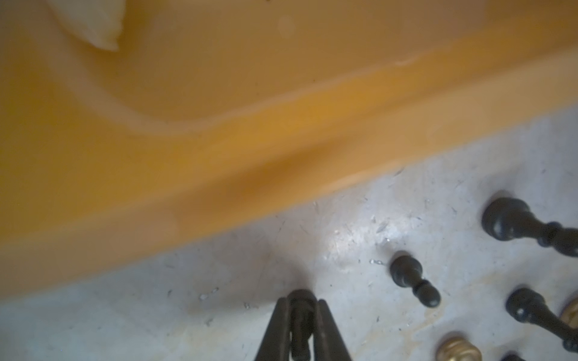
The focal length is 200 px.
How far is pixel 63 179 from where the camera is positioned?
0.07m

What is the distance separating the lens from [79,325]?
0.09 m

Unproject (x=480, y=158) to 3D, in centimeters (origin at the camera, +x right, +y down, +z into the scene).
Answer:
(8.6, -1.3, 9.4)

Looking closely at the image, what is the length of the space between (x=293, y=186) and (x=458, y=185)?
78 mm

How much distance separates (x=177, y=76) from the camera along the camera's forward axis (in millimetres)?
69

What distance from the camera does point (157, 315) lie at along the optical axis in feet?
0.31

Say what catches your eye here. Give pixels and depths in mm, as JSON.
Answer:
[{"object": "black pawn", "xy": [301, 298], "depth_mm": 97}]

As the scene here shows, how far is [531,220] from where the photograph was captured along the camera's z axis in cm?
9.1

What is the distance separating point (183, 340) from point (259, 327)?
0.04 metres

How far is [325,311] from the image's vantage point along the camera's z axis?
84 mm

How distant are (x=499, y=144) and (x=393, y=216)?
0.187 ft

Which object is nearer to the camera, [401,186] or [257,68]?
[257,68]

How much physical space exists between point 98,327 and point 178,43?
118mm

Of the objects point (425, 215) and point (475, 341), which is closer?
point (425, 215)

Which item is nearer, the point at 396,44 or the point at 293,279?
the point at 396,44

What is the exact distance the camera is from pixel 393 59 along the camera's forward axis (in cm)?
7.6

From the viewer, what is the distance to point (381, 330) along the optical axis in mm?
113

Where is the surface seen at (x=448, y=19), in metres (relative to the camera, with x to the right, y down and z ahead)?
(0.056, -0.058, 0.074)
